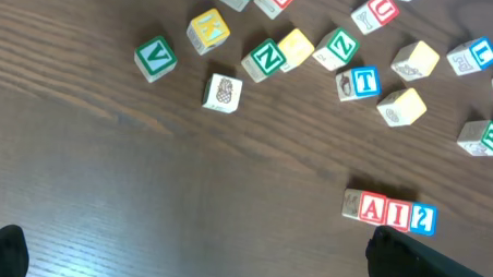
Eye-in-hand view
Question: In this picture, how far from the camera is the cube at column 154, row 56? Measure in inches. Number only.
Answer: 13.2

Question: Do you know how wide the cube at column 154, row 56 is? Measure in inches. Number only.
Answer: 1.4

